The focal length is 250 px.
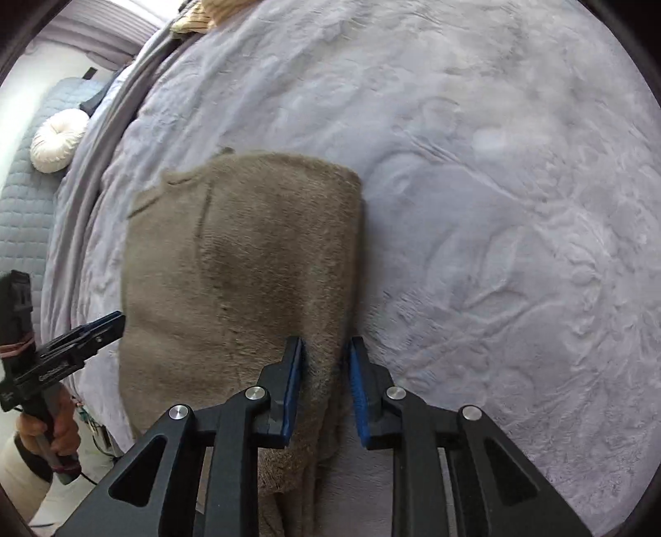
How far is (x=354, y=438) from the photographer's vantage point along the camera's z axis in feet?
0.372

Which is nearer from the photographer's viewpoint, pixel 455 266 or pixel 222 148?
pixel 455 266

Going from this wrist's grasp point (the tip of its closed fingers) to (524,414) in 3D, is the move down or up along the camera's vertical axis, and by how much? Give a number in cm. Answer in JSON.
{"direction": "down", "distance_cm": 2.5}

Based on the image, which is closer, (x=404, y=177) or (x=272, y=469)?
(x=272, y=469)

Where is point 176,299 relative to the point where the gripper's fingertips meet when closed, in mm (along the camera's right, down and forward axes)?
(-91, -26, 6)

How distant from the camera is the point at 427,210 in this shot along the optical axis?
11.2cm

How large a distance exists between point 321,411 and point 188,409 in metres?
0.055

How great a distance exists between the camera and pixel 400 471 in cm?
4.8

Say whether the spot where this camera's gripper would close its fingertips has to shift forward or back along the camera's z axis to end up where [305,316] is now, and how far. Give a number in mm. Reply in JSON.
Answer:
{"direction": "back", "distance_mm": 24}

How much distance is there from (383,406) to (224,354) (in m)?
0.082

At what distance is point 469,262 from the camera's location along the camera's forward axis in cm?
10.1

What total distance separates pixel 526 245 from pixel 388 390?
0.090 metres

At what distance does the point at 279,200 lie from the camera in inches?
4.50

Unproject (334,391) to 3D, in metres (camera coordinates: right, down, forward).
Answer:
(0.004, 0.050, 0.109)

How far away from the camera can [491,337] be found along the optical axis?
0.093m

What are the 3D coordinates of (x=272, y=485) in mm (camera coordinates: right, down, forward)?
(-25, 99, 93)

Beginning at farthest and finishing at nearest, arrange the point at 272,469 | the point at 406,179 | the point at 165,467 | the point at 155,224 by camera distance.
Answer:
1. the point at 155,224
2. the point at 406,179
3. the point at 272,469
4. the point at 165,467

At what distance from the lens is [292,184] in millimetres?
113

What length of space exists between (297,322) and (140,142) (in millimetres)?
455

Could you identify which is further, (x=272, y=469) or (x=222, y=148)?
(x=222, y=148)

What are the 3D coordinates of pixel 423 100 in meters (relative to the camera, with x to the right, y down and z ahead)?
(0.060, -0.110, 0.117)

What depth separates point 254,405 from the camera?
7.0 centimetres

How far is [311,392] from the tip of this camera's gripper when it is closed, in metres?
0.033

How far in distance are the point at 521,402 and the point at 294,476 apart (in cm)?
11.2

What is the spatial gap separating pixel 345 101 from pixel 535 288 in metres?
0.157

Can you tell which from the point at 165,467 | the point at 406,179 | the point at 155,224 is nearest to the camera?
the point at 165,467

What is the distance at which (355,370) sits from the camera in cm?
9.2
